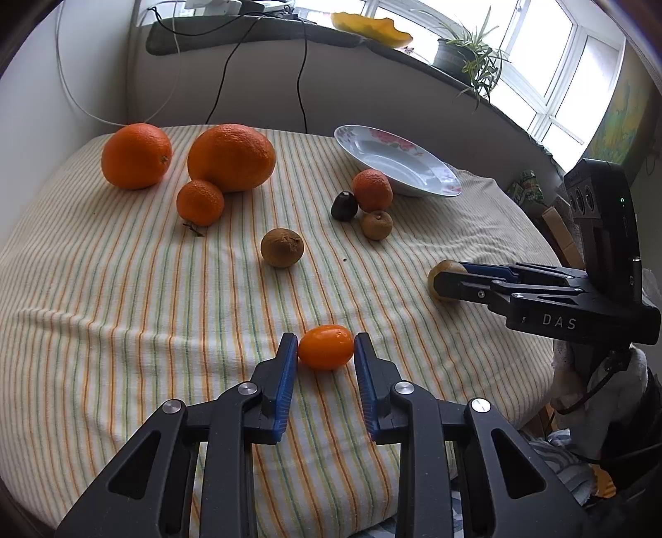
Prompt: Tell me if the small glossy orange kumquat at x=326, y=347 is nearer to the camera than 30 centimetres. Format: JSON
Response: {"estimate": true}

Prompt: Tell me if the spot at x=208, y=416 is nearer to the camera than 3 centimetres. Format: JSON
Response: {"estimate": false}

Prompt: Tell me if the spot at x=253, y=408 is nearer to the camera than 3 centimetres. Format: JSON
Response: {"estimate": false}

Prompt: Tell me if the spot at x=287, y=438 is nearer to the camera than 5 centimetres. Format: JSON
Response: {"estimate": false}

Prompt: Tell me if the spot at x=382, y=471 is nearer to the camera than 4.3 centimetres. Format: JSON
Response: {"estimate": false}

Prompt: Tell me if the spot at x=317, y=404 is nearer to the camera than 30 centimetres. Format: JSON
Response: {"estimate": true}

